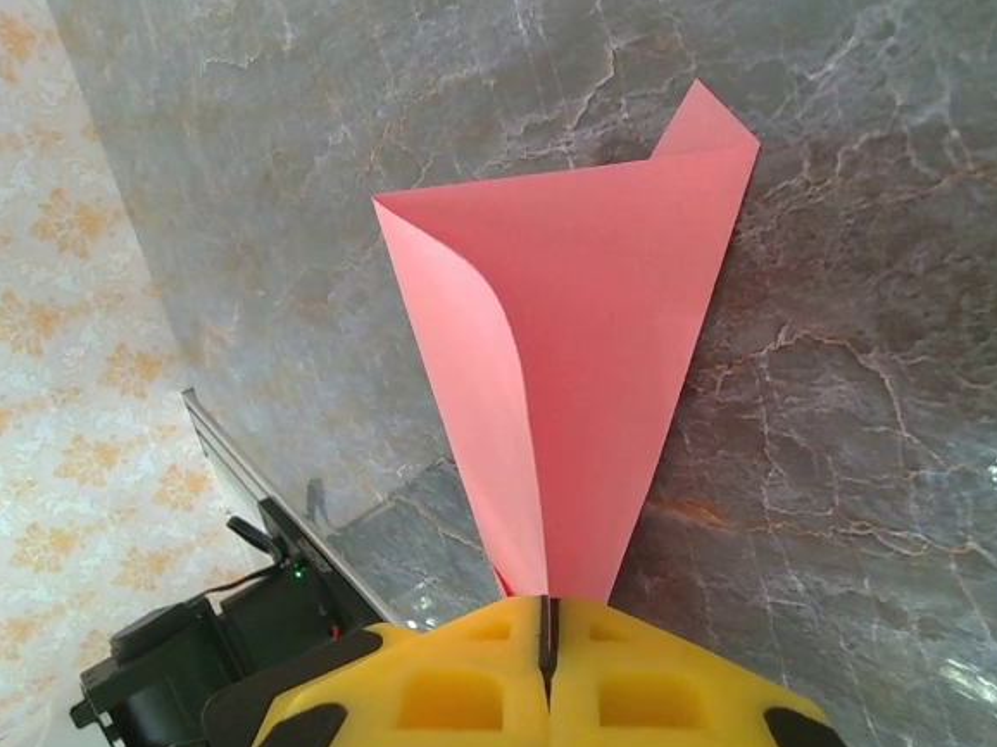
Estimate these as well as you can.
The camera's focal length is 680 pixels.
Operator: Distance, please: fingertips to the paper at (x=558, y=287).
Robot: Around 5.6 cm.
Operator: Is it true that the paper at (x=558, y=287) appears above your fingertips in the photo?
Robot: Yes.
